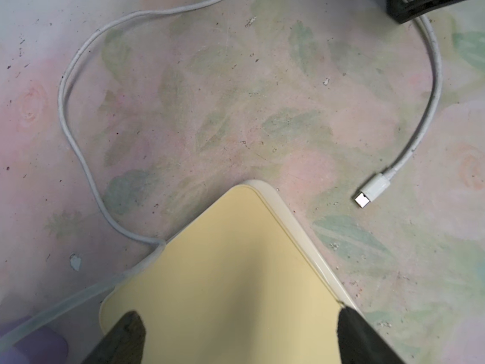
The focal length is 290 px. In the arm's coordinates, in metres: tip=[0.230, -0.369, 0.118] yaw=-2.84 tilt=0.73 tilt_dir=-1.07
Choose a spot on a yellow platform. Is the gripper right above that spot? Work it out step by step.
Yellow platform: at (238, 299)
Where the gripper would land: (262, 277)
Error right in the image ≈ -0.014 m
Error up in the image ≈ -0.010 m
Image right, in the arm's axes = (cos(yaw), sin(yaw)) = (cos(-2.84), sin(-2.84)) = (-0.955, -0.297)
Image up, in the arm's axes = (-sin(yaw), cos(yaw)) = (0.297, -0.955)
Move = error right × image right + error up × image up = -0.014 × (-0.955, -0.297) + (-0.010) × (0.297, -0.955) = (0.010, 0.014) m
Target = tip + move = (0.230, -0.369) + (0.010, 0.014) = (0.240, -0.355) m
Distance to move = √(0.010² + 0.014²) = 0.017 m
Lined up (within 0.02 m)? 0.017 < 0.02, so yes
